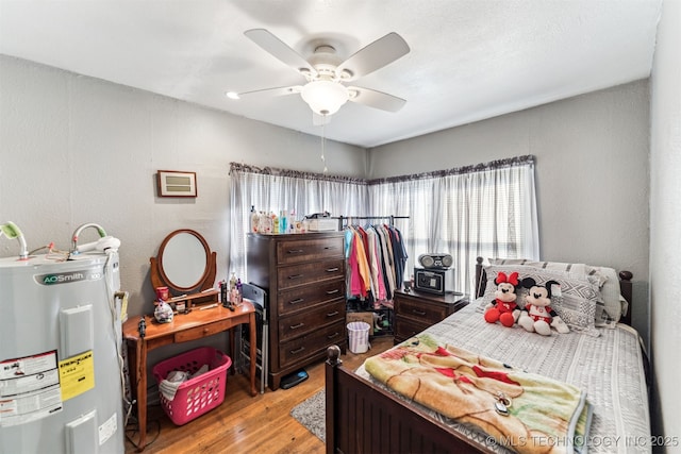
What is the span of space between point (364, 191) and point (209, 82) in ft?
8.00

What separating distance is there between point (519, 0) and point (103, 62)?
247 cm

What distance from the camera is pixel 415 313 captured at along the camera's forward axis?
2.78m

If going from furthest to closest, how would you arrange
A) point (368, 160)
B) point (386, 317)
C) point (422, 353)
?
point (368, 160) > point (386, 317) > point (422, 353)

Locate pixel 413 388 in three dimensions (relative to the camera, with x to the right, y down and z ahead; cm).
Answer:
(30, 67, 111)

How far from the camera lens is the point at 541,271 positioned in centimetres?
210

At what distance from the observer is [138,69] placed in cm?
186

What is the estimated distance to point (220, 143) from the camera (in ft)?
8.48

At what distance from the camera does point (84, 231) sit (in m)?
1.95

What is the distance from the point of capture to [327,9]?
4.32 feet

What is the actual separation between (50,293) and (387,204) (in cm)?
331

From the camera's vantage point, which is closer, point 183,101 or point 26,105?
point 26,105

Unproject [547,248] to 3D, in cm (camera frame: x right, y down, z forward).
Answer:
(192, 20, 248)

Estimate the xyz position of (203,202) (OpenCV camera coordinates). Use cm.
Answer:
(-128, -23, 250)

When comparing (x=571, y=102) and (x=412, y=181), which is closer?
(x=571, y=102)

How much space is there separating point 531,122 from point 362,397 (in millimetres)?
2799

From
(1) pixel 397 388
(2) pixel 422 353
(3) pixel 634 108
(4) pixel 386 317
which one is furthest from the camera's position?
(4) pixel 386 317

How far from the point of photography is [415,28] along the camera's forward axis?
1.47m

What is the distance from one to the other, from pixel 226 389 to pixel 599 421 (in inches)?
99.1

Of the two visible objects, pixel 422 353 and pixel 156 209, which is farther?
pixel 156 209

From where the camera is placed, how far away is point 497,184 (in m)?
2.74

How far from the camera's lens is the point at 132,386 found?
79.6 inches

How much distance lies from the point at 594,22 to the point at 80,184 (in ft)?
11.1
